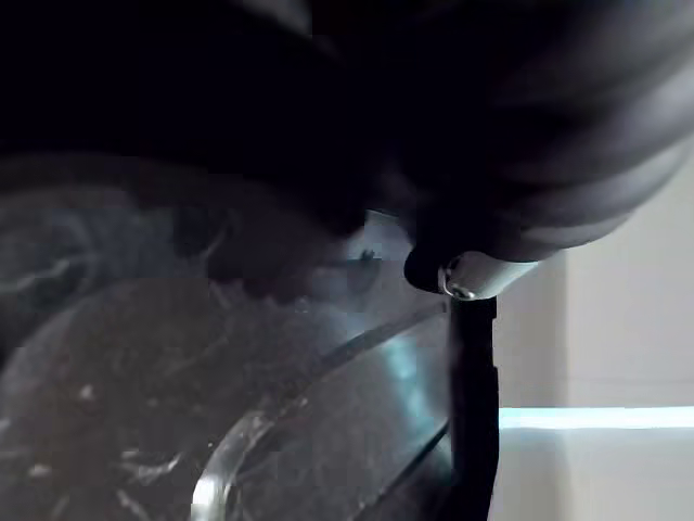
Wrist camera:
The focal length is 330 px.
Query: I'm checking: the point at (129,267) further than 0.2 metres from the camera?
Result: no
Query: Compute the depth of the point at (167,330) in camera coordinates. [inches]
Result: 3.3 inches
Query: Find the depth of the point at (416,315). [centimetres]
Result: 14.9 centimetres
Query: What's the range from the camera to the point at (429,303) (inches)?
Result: 6.0 inches
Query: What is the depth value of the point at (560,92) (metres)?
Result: 0.045 metres
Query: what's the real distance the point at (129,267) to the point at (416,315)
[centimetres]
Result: 11.1 centimetres
